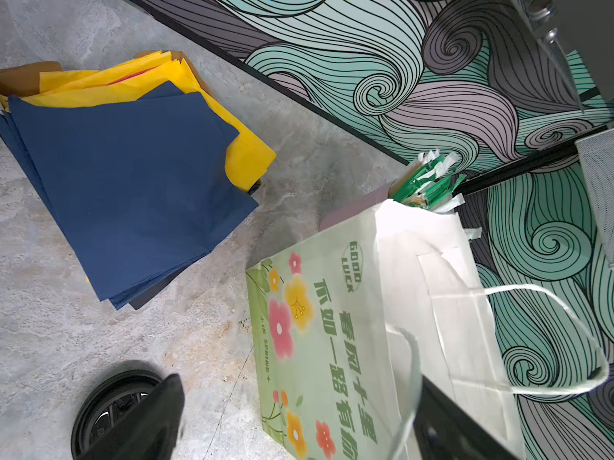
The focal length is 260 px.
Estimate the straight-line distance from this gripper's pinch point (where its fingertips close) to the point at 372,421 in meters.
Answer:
0.124

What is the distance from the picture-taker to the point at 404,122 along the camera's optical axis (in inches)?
26.04

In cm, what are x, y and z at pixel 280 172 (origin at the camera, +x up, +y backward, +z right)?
(9.9, -47.7, -5.1)

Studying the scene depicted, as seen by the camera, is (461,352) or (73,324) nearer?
(461,352)

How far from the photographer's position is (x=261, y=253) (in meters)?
0.412

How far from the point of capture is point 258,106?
19.17 inches

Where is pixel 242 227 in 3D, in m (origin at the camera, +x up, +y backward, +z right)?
(0.003, -0.405, -0.103)

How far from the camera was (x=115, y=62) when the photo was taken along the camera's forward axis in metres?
0.359

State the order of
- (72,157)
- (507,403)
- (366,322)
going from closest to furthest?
1. (366,322)
2. (507,403)
3. (72,157)

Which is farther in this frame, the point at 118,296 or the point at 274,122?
the point at 274,122

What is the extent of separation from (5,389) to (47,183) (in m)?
0.186

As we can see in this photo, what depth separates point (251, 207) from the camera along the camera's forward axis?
1.110 feet

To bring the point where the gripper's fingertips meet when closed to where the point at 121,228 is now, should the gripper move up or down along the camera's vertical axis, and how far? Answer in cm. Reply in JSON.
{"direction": "up", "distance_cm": 5.5}

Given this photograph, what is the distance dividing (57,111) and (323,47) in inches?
16.86

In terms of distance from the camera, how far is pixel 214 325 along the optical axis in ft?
1.130

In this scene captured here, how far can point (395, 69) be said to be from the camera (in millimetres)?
539

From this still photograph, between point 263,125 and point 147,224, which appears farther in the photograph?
point 263,125

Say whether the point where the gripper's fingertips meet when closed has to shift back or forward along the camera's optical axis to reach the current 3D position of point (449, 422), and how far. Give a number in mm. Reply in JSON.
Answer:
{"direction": "back", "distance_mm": 21}

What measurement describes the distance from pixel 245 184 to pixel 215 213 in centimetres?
6.2

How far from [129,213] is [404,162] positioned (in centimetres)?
74.0

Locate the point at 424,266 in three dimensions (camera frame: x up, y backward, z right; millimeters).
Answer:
(-34, -257, 114)

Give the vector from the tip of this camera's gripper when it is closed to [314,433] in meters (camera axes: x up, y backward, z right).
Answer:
(-0.131, -0.152, 0.011)

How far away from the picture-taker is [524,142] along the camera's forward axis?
0.712m

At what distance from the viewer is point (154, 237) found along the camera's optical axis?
26.1 cm

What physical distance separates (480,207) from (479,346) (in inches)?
29.39

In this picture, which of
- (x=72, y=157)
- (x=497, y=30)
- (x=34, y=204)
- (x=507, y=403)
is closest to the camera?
(x=507, y=403)

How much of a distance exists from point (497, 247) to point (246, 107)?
778mm
